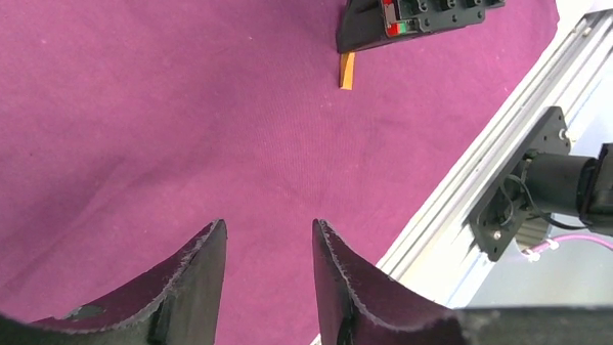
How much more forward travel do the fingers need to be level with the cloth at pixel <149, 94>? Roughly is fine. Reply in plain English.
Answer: The remaining forward travel before the fingers are even with the cloth is 90 mm.
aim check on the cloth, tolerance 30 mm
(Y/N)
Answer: N
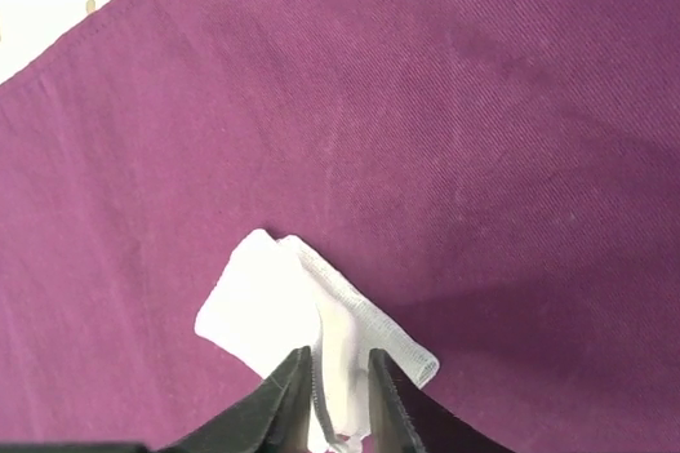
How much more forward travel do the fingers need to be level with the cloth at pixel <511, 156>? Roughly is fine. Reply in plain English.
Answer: The remaining forward travel before the fingers are even with the cloth at pixel <511, 156> is 27 mm.
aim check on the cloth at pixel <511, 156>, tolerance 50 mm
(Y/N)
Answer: N
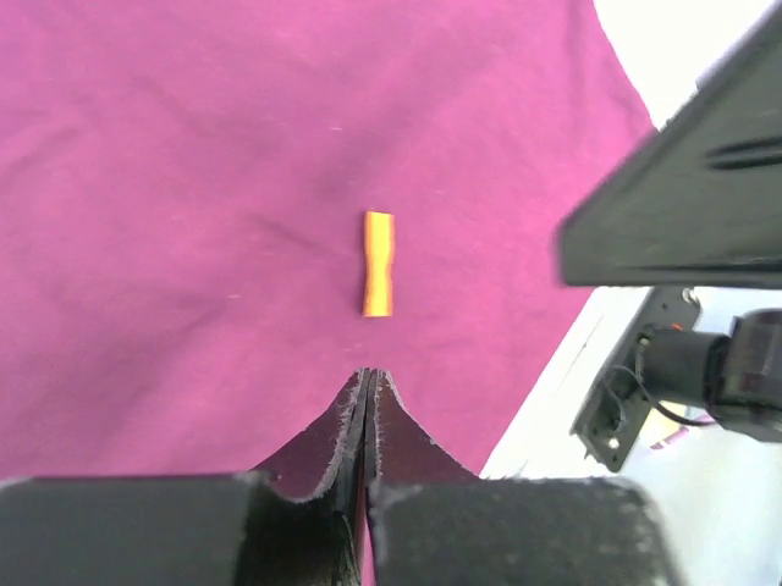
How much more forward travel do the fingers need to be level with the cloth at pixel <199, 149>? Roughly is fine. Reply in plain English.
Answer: The remaining forward travel before the fingers are even with the cloth at pixel <199, 149> is 118 mm.
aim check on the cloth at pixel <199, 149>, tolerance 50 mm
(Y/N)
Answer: N
